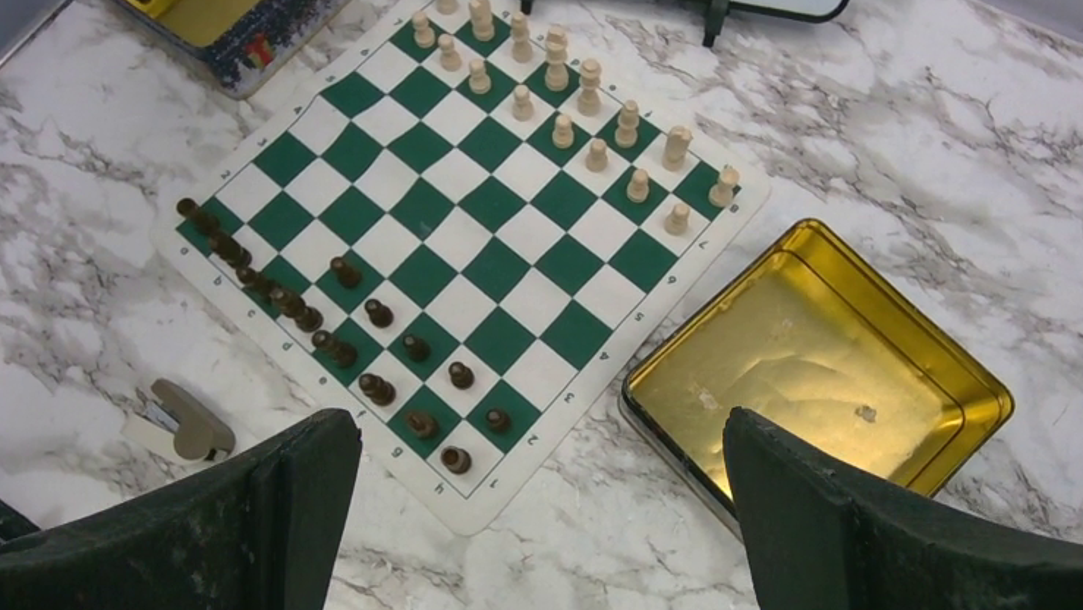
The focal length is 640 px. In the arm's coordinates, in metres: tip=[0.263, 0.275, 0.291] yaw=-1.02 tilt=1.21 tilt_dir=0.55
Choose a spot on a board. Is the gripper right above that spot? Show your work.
Board: at (523, 269)
Where the gripper would land: (561, 513)
Gap right in the image ≈ -0.026 m
Gap up in the image ≈ 0.167 m
Image right, in the arm's axes = (cos(yaw), sin(yaw)) = (cos(-1.02), sin(-1.02)) = (0.523, -0.852)
Image up, in the arm's axes = (-sin(yaw), cos(yaw)) = (0.852, 0.523)
Move = gap right × image right + gap up × image up = -0.026 × (0.523, -0.852) + 0.167 × (0.852, 0.523) = (0.129, 0.109) m
Target = tip + move = (0.263, 0.275) + (0.129, 0.109) = (0.392, 0.384) m
Length of the move = √(0.129² + 0.109²) = 0.169 m
Lined up (within 0.02 m)? 0.169 ≥ 0.02, so no
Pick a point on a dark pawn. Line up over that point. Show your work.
Dark pawn: at (343, 354)
Where the gripper would land: (561, 513)
Gap right in the image ≈ -0.147 m
Gap up in the image ≈ 0.104 m
Image right, in the arm's axes = (cos(yaw), sin(yaw)) = (cos(-1.02), sin(-1.02)) = (0.523, -0.852)
Image up, in the arm's axes = (-sin(yaw), cos(yaw)) = (0.852, 0.523)
Move = gap right × image right + gap up × image up = -0.147 × (0.523, -0.852) + 0.104 × (0.852, 0.523) = (0.012, 0.180) m
Target = tip + move = (0.263, 0.275) + (0.012, 0.180) = (0.275, 0.455) m
Length of the move = √(0.012² + 0.180²) = 0.180 m
Lined up before moving (within 0.02 m)? 0.180 ≥ 0.02, so no
